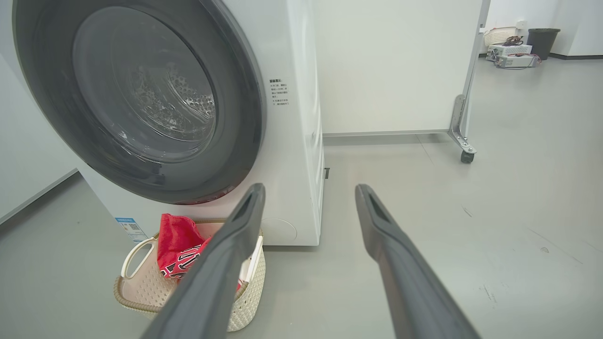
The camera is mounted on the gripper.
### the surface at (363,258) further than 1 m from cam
nope

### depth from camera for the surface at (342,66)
That's 91.6 cm.

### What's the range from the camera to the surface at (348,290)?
About 54.1 cm.

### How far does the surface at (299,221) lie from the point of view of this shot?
About 57.3 cm.

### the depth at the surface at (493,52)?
228.6 cm or so.

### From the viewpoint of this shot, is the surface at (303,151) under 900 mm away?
yep

